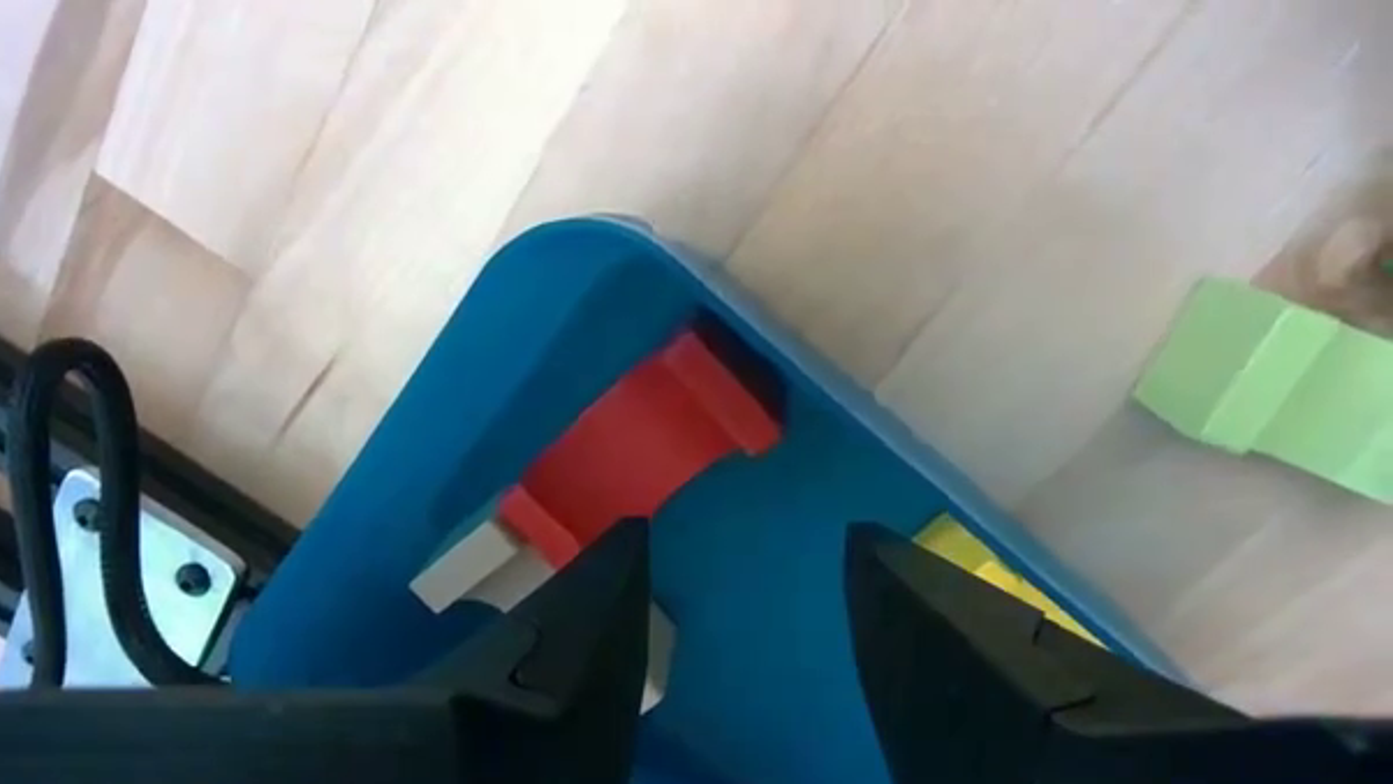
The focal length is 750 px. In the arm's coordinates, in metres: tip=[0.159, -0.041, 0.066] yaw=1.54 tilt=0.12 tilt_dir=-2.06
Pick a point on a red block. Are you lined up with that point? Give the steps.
Red block: pixel (635, 440)
Where the gripper would land: (734, 438)
Error right in the image ≈ -0.022 m
Error up in the image ≈ -0.003 m
Image right, in the arm's axes = (cos(yaw), sin(yaw)) = (cos(1.54), sin(1.54)) = (0.031, 1.000)
Image up, in the arm's axes = (-sin(yaw), cos(yaw)) = (-1.000, 0.031)
Move = error right * image right + error up * image up = -0.022 * (0.031, 1.000) + (-0.003) * (-1.000, 0.031) = (0.002, -0.022) m
Goal = tip + move = (0.159, -0.041) + (0.002, -0.022) = (0.161, -0.063) m
Distance to move = sqrt(0.002^2 + (-0.022)^2) = 0.022 m
Lined up (within 0.02 m)? 0.022 >= 0.02, so no
